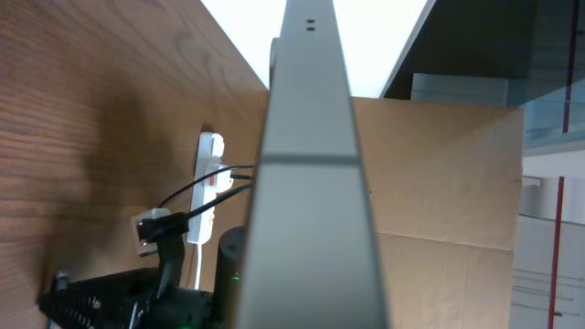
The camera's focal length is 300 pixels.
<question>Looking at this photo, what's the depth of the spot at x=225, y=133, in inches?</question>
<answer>It's 26.1 in away.</answer>
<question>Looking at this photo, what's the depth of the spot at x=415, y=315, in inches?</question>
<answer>It's 33.5 in away.</answer>
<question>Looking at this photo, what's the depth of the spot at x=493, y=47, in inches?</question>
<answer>It's 72.9 in away.</answer>
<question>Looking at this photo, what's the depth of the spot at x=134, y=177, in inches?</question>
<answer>It's 14.8 in away.</answer>
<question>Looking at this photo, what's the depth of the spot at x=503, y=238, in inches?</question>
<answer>It's 32.7 in away.</answer>
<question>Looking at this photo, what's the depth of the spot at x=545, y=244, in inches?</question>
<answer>It's 106.3 in away.</answer>
